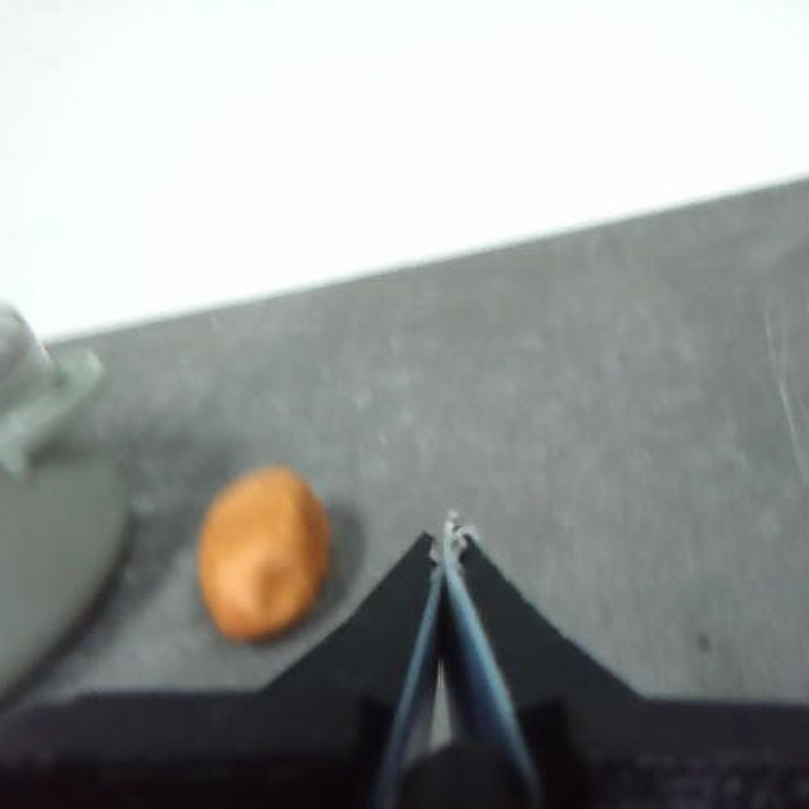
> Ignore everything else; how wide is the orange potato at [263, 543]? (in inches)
~2.4 inches.
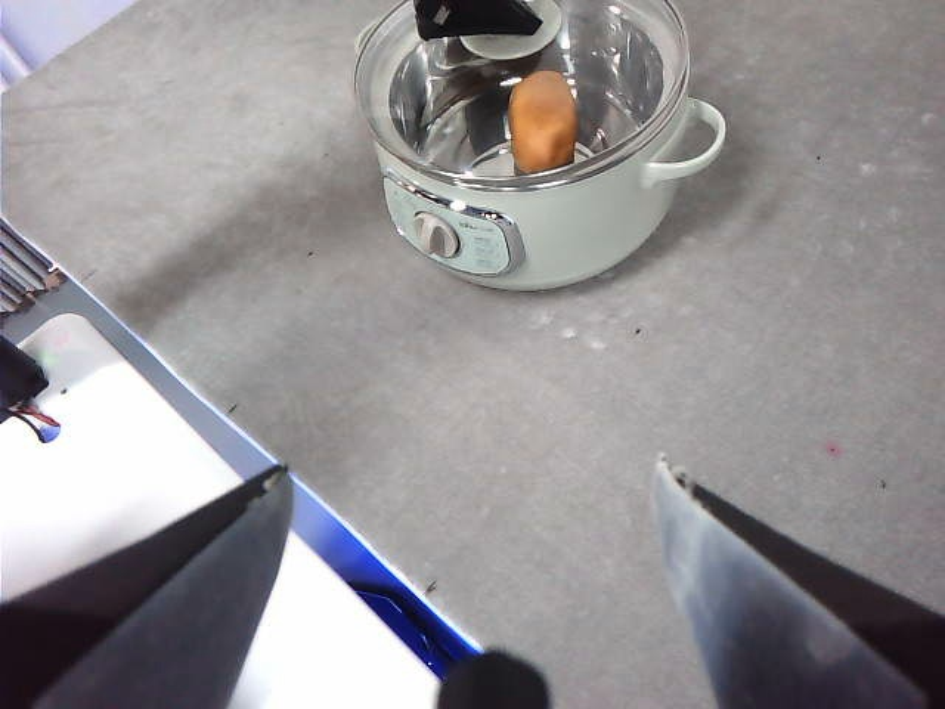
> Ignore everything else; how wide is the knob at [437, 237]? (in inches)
~1.1 inches.
